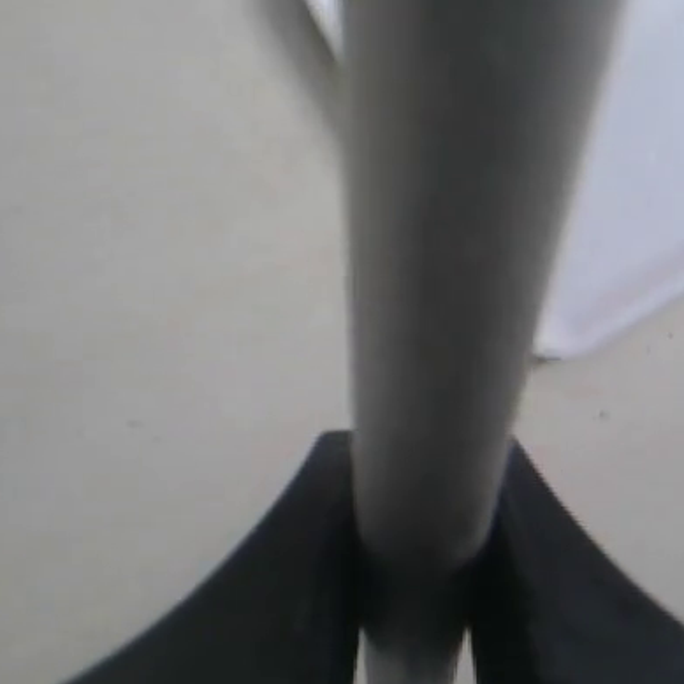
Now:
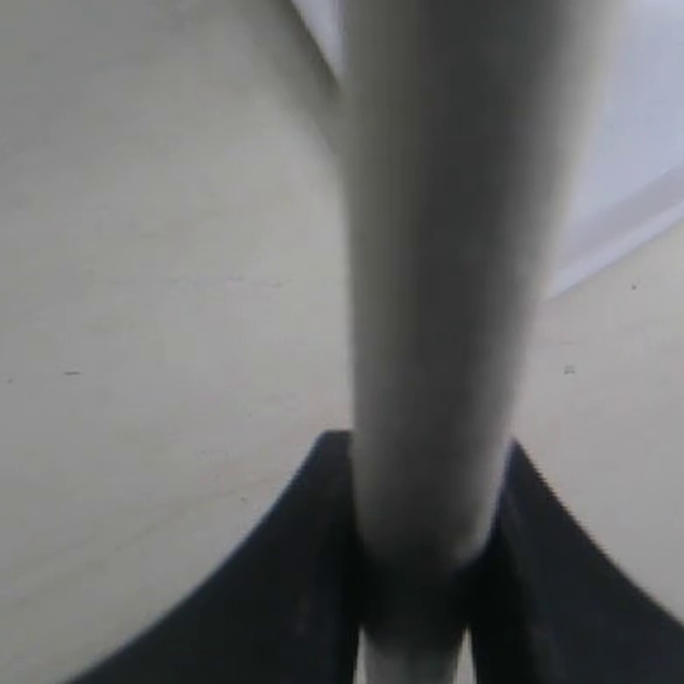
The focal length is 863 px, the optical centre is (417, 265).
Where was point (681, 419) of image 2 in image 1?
out of view
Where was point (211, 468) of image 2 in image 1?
hidden
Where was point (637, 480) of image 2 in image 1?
[669, 527]
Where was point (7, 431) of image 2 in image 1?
[82, 483]
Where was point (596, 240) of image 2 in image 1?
[634, 293]
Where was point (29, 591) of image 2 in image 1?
[103, 630]
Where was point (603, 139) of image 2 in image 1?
[643, 193]
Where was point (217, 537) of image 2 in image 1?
hidden
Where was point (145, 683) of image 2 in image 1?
on the gripper
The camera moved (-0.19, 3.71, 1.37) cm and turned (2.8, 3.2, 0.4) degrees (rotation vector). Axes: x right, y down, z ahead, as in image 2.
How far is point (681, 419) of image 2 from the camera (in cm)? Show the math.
In image 1: out of view, so can't triangulate
Estimated depth ≈ 32.8 cm
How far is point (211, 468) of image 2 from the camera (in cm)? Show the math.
In image 1: hidden, so can't triangulate
Estimated depth ≈ 28.0 cm
